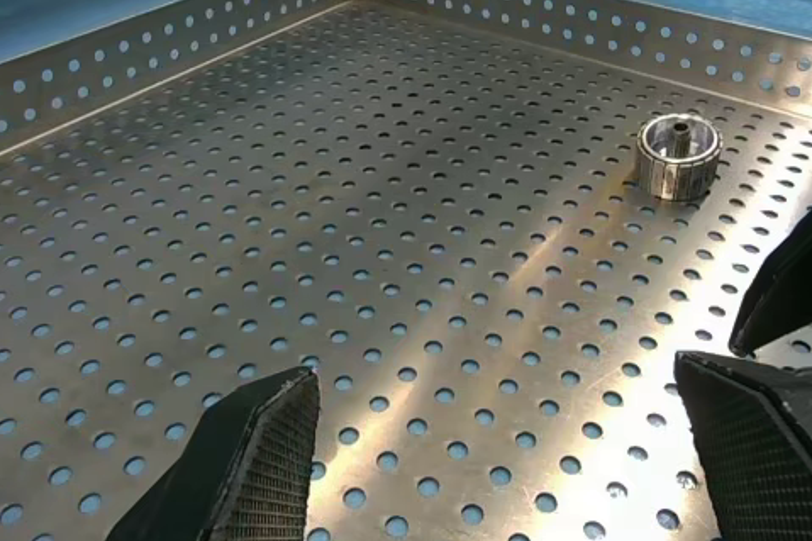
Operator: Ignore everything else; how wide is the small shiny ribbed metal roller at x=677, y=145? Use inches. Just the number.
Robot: 1.3
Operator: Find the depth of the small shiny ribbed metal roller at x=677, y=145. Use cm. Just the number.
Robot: 30.2
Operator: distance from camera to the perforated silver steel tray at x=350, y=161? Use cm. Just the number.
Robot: 33.6
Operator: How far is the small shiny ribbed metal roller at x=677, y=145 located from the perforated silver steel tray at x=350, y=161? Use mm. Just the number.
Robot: 155
